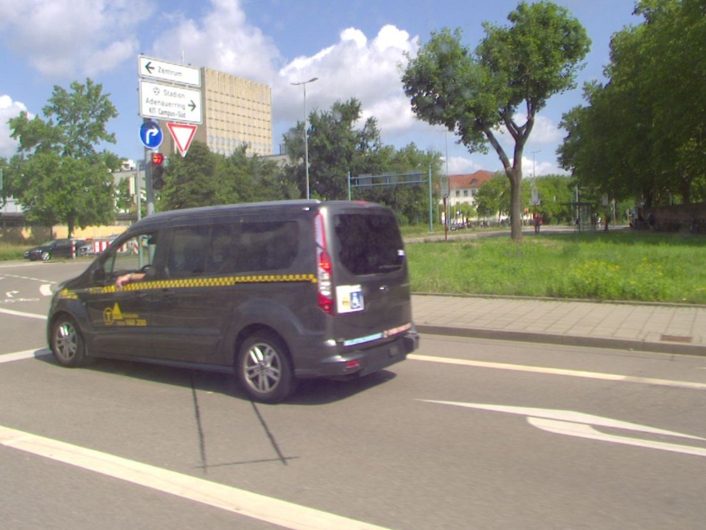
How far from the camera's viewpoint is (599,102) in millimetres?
48375

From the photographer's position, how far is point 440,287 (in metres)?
12.9

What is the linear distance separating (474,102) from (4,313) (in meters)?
19.8

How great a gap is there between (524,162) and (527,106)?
2650 millimetres

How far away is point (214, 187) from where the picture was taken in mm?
69655

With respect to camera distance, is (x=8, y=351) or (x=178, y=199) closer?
(x=8, y=351)

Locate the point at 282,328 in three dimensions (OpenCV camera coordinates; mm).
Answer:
(-619, 528, 5472)

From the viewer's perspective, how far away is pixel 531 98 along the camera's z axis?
2779cm

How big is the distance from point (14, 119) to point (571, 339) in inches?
2229

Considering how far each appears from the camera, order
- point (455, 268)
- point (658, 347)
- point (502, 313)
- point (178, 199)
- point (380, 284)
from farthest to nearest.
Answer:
point (178, 199) → point (455, 268) → point (502, 313) → point (658, 347) → point (380, 284)

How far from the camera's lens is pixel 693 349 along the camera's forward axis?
7763 millimetres

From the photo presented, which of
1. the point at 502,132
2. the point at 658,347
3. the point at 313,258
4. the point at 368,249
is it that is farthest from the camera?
the point at 502,132

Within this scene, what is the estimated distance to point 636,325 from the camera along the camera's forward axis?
9.07 meters

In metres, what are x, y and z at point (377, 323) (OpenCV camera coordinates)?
(0.24, 0.54, 6.09)

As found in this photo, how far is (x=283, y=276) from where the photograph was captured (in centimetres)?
548

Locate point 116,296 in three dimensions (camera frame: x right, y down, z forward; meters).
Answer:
(-2.58, 0.32, 6.75)

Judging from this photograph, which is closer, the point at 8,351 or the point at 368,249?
the point at 368,249

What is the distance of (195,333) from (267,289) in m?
1.02

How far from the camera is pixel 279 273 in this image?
5.59 metres

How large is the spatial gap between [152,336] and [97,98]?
185 ft

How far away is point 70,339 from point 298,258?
3.54 meters

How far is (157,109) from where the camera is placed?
1375 centimetres
